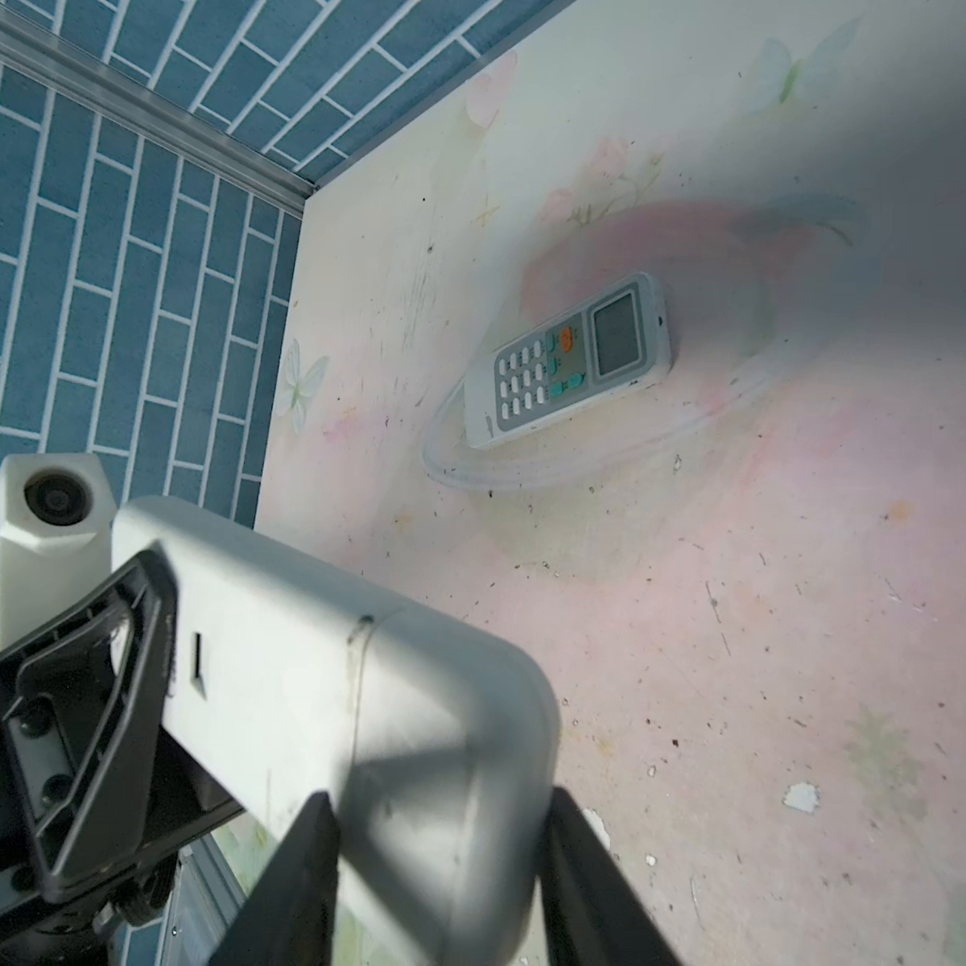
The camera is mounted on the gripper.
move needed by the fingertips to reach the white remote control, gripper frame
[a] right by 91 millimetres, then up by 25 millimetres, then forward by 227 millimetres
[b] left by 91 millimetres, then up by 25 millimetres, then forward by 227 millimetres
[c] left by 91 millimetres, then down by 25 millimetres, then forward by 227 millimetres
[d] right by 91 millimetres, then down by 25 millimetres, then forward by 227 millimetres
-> [a] right by 91 millimetres, then up by 25 millimetres, then forward by 227 millimetres
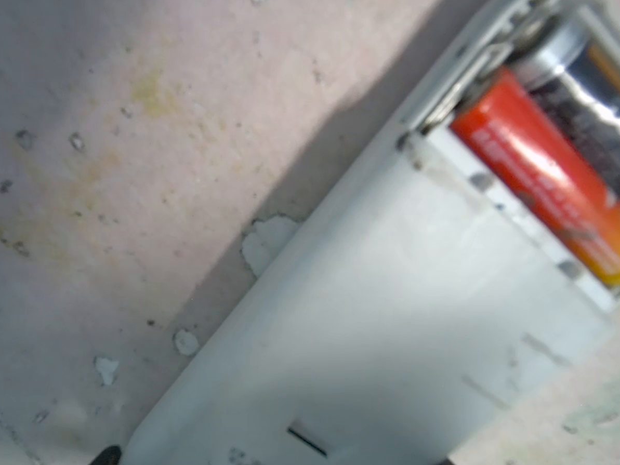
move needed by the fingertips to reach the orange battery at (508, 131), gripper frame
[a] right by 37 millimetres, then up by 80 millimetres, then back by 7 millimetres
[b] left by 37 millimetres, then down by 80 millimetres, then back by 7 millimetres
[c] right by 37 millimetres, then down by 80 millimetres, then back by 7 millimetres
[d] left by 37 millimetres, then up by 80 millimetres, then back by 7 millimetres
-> [a] right by 37 millimetres, then up by 80 millimetres, then back by 7 millimetres
